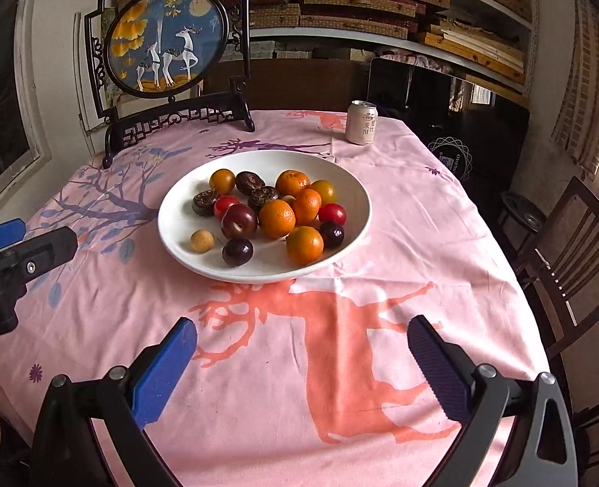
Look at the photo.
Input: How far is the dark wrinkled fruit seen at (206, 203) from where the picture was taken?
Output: 29.3 cm
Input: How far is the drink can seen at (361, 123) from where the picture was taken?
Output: 46.9 cm
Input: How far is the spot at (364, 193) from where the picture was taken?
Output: 30.2 cm
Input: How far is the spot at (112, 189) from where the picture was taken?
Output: 37.7 cm
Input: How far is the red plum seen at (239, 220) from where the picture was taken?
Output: 25.3 cm
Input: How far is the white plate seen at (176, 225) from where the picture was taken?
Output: 27.3 cm
